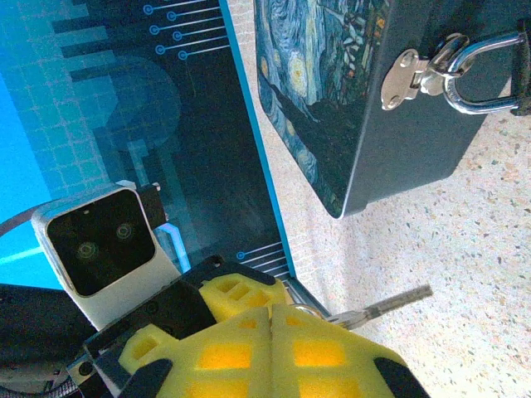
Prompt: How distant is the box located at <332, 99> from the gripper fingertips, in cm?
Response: 9.7cm

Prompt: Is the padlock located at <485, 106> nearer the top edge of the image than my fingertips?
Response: Yep

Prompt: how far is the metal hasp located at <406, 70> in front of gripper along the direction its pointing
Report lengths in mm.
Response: 51mm

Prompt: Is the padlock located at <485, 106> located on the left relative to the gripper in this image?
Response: Nope

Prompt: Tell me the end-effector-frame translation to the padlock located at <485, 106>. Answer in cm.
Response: 7.8cm right, then 5.2cm up, then 5.3cm forward

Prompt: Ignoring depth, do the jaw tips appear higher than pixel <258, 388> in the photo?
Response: Yep

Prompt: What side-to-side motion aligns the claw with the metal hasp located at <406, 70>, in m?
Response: 0.046m right

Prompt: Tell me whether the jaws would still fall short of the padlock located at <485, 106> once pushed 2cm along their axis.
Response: Yep

